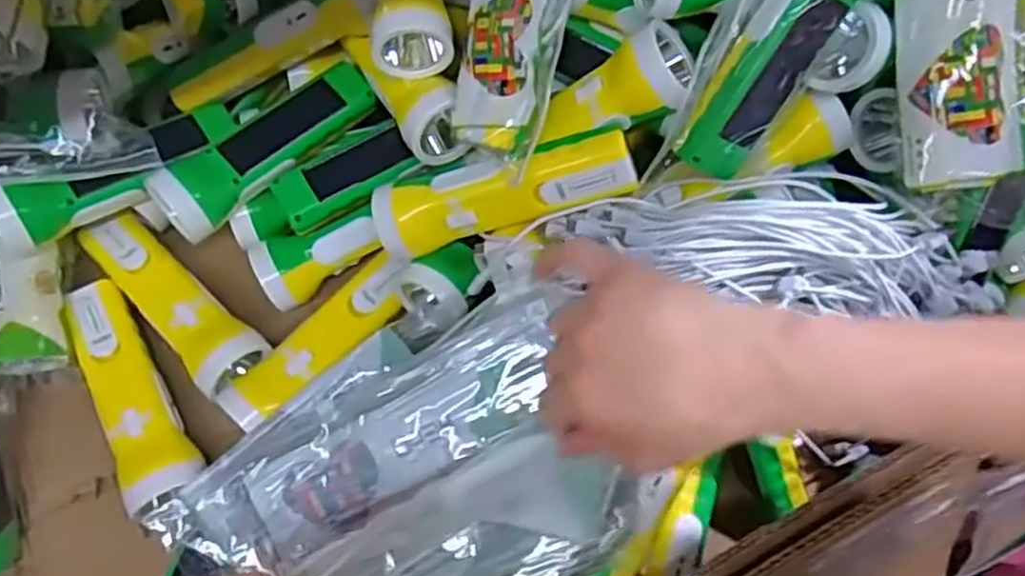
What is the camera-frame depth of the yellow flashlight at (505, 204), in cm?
48.2
